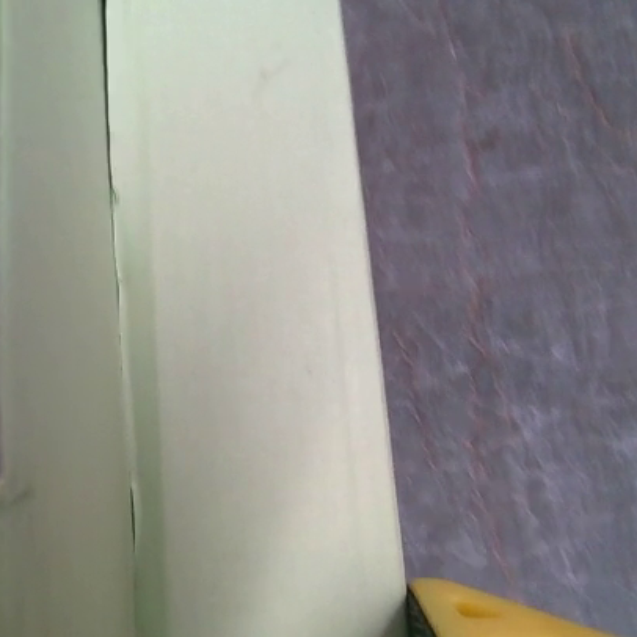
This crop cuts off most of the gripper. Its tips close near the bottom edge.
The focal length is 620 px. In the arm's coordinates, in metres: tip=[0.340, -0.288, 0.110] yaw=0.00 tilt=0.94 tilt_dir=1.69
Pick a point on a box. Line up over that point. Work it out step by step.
Box: at (195, 363)
Spot straight below the gripper: (273, 606)
Offset right in the picture ≈ -0.005 m
Offset up in the picture ≈ 0.027 m
Picture right, in the arm's axes = (cos(yaw), sin(yaw)) = (cos(0.00), sin(0.00)) = (1.000, 0.000)
Picture up, in the arm's axes = (-sin(yaw), cos(yaw)) = (0.000, 1.000)
Move = offset right × picture right + offset up × picture up = -0.005 × (1.000, 0.000) + 0.027 × (0.000, 1.000) = (-0.005, 0.027) m
New position = tip + move = (0.340, -0.288) + (-0.005, 0.027) = (0.335, -0.261) m
Distance to move = √((-0.005)² + 0.027²) = 0.027 m
Lined up before moving (within 0.02 m)? 0.027 ≥ 0.02, so no
